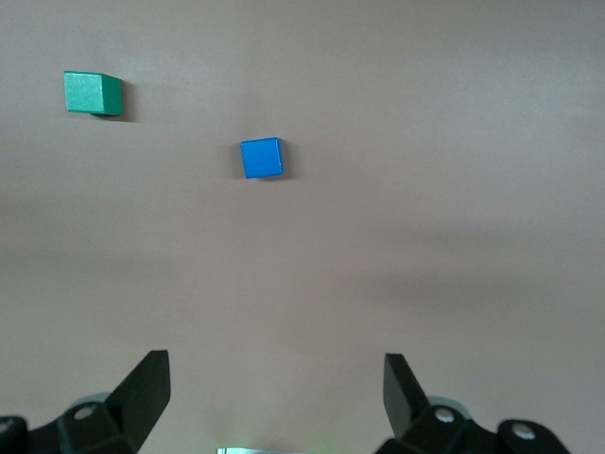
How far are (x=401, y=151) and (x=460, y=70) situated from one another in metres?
0.135

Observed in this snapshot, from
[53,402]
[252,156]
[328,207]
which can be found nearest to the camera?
[252,156]

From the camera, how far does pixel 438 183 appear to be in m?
0.542

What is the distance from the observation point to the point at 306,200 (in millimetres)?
548

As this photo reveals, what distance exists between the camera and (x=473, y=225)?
55.7 cm

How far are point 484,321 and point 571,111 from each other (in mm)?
340

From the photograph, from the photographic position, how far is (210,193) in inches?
21.45

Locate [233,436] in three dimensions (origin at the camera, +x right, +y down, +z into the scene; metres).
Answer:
(-0.129, 0.373, 0.652)

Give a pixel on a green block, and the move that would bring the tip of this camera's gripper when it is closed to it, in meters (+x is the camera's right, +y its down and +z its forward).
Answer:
(94, 92), offset (-0.259, -0.234, 0.300)

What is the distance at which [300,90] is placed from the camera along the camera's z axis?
0.510 metres

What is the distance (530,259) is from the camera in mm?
570

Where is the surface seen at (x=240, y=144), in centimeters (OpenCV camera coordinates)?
(-8.6, -11.2, 48.8)

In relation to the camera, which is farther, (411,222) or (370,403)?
(370,403)

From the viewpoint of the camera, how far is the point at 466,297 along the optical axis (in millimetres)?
586

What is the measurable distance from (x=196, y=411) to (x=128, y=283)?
0.850 feet

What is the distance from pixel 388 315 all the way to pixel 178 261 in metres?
0.345

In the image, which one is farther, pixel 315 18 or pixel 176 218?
pixel 176 218

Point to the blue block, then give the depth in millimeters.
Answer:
(262, 157), 488 millimeters

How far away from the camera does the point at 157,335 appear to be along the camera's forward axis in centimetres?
60.1
